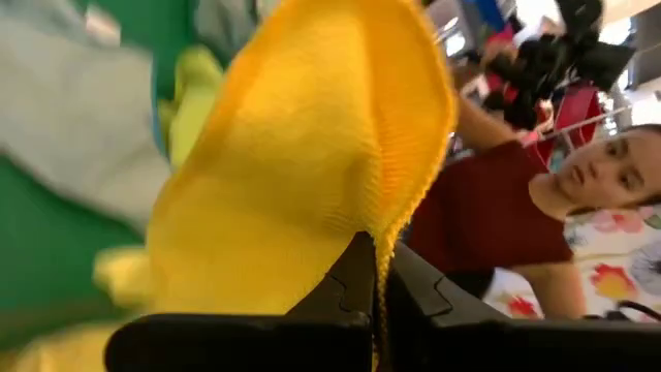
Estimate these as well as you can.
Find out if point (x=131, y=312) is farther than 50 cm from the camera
no
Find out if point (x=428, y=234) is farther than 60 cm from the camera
yes
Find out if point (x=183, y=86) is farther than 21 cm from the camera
yes
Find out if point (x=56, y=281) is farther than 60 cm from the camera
no
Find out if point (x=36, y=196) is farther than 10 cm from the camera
yes
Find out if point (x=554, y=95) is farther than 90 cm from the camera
no
